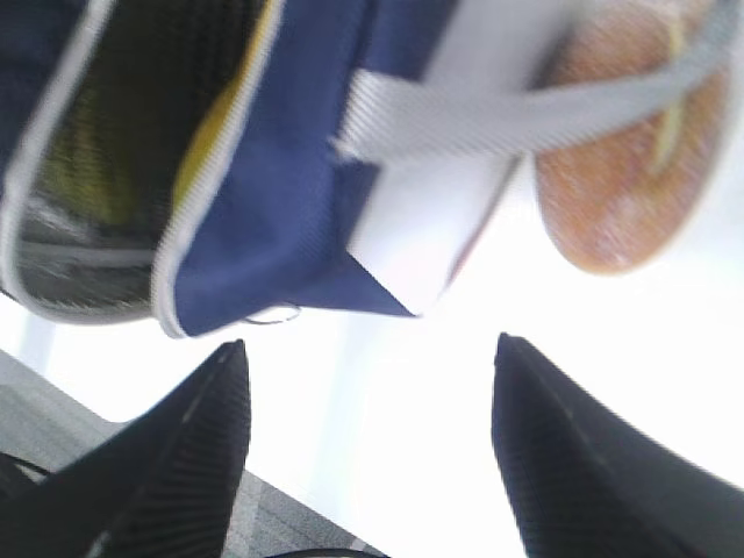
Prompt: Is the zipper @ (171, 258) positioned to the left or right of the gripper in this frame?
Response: Left

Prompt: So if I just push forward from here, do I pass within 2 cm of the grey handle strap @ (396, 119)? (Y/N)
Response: N

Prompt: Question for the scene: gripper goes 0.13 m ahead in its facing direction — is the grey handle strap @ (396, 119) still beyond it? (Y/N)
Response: N

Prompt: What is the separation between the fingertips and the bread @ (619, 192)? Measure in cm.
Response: 12.3 cm

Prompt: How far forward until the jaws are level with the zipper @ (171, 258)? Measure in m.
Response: 0.066 m

